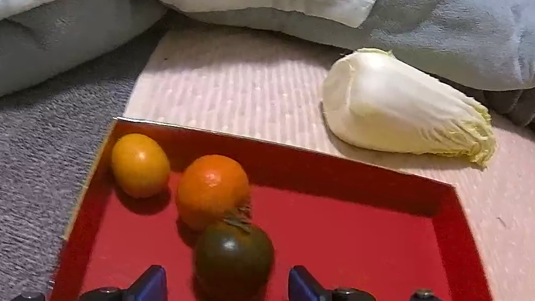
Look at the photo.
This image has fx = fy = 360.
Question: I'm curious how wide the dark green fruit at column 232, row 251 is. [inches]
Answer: Probably around 1.5in.

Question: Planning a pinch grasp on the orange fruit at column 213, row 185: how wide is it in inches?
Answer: It measures about 1.5in.

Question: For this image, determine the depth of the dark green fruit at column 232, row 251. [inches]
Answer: About 6.1in from the camera.

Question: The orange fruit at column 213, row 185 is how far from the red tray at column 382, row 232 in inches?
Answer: About 5.0in.

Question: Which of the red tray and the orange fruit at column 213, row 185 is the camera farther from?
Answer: Probably the red tray.

